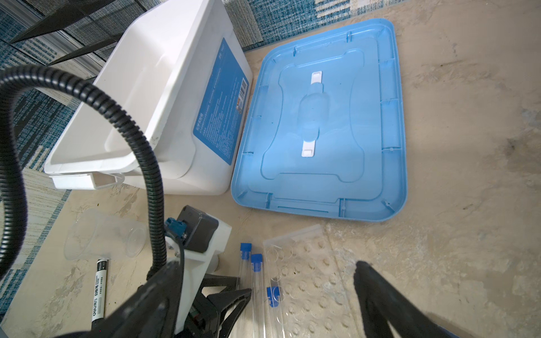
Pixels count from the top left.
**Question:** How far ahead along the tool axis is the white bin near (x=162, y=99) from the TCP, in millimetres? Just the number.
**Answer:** 153

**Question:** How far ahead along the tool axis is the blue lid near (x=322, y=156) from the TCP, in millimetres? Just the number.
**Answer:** 199

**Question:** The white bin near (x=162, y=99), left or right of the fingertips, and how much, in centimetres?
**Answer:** 11.1 to the left

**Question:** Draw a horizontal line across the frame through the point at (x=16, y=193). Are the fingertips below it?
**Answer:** yes

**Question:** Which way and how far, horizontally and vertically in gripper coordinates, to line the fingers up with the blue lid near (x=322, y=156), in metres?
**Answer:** 0.085 to the right, 0.029 down

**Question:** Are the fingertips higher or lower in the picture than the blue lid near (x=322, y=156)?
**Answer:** lower

